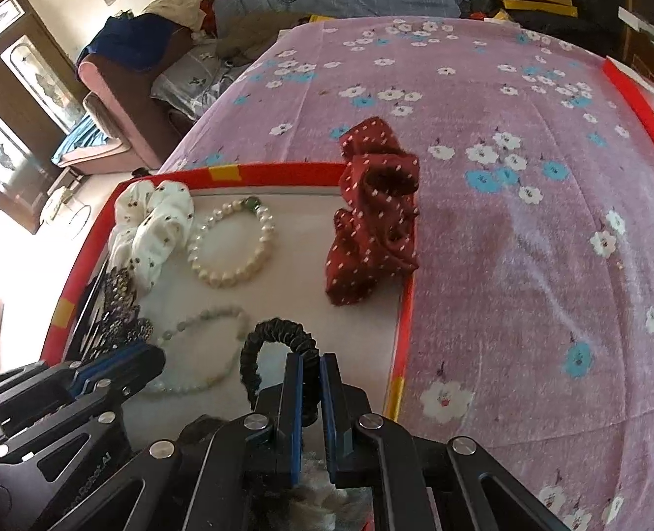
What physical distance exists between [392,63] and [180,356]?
382 millimetres

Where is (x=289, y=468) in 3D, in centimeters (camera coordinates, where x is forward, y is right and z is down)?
(6.2, -0.8, 5.0)

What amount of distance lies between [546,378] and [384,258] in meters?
0.12

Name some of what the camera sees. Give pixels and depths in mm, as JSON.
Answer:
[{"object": "black scrunchie", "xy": [279, 337], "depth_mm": 133}, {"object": "grey furry scrunchie", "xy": [316, 499], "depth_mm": 89}]

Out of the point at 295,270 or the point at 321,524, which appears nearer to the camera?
the point at 321,524

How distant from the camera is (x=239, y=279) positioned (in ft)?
0.61

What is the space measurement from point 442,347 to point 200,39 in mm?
2015

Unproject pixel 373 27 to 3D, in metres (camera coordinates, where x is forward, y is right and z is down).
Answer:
(0.388, 0.086, -0.402)

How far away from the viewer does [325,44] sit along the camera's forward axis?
375mm

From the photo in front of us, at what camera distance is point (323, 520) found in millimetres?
83

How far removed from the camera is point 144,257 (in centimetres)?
17.1

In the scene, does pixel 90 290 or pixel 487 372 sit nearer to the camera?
pixel 487 372

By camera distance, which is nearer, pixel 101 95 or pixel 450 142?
pixel 450 142

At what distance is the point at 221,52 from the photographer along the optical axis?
4.132 ft

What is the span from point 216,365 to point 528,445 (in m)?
0.18

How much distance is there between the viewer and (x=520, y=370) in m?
0.13

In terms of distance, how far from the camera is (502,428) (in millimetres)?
122

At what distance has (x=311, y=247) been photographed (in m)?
0.19
